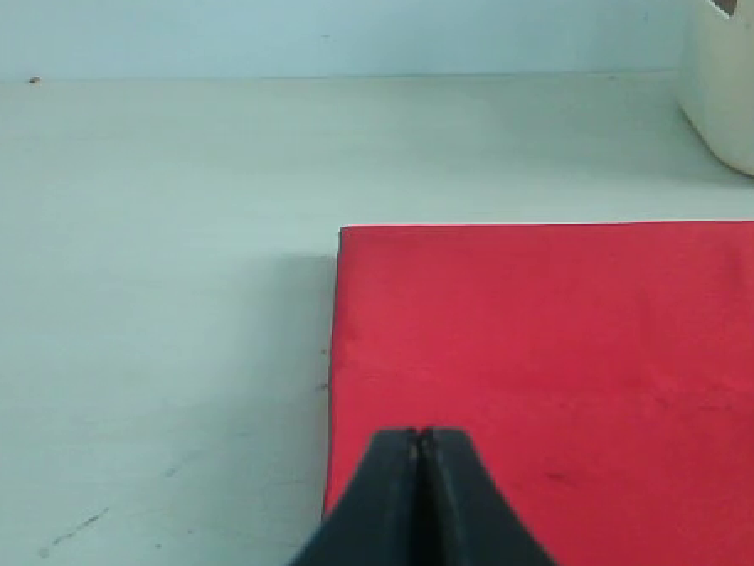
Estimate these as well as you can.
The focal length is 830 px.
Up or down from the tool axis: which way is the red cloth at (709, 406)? down
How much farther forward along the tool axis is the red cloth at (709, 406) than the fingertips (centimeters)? 21.4 centimeters
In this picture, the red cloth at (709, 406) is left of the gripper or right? right
